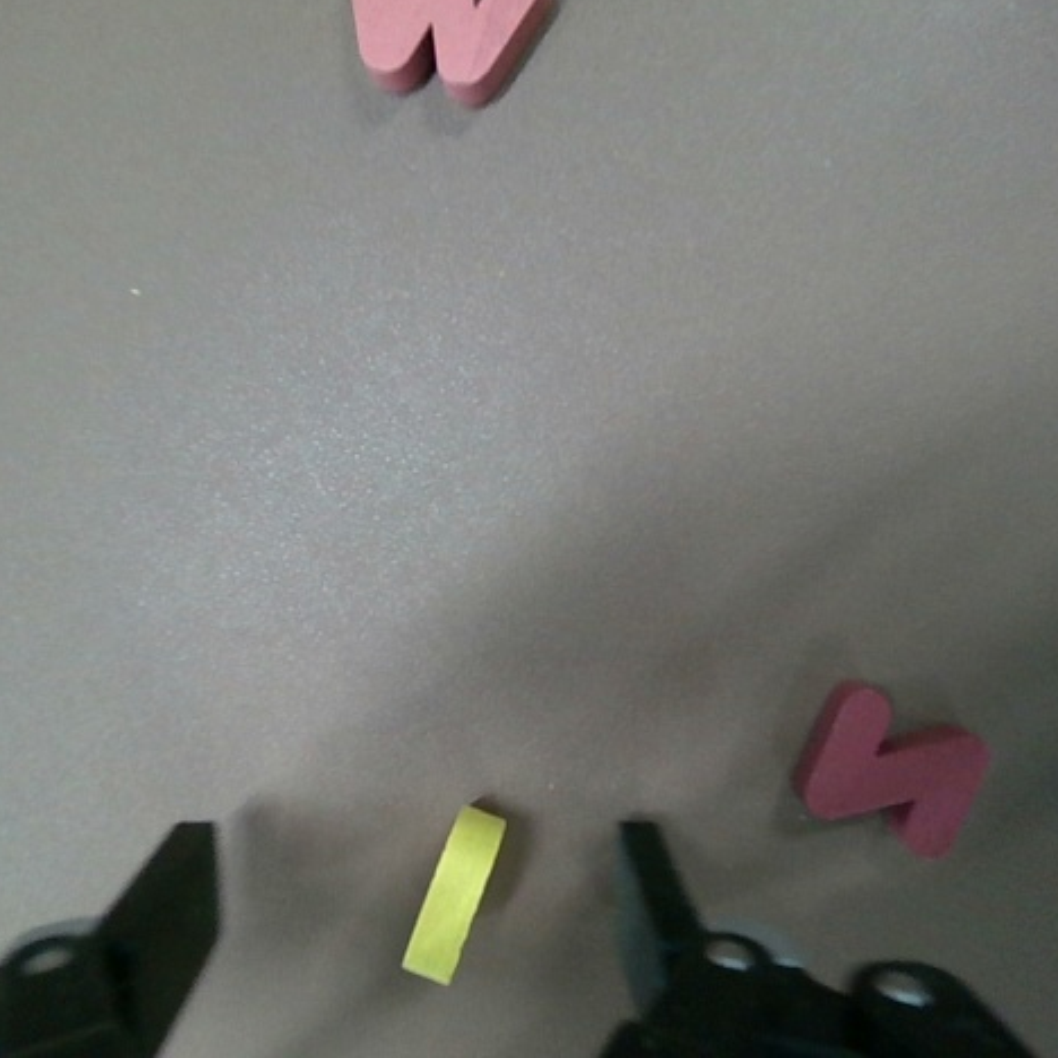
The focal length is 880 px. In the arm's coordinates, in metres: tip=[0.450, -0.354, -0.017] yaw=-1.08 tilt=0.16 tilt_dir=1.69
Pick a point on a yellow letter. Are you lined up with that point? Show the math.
Yellow letter: pixel (455, 896)
Spot straight below the gripper: (415, 856)
Offset right in the picture ≈ 0.012 m
Offset up in the picture ≈ 0.003 m
Picture right, in the arm's axes = (cos(yaw), sin(yaw)) = (cos(-1.08), sin(-1.08)) = (0.471, -0.882)
Picture up, in the arm's axes = (-sin(yaw), cos(yaw)) = (0.882, 0.471)
Move = offset right · picture right + offset up · picture up = 0.012 · (0.471, -0.882) + 0.003 · (0.882, 0.471) = (0.008, -0.009) m
Goal = tip + move = (0.450, -0.354) + (0.008, -0.009) = (0.458, -0.363) m
Distance to move = √(0.008² + (-0.009)²) = 0.012 m
Lined up (within 0.02 m)? 0.012 < 0.02, so yes
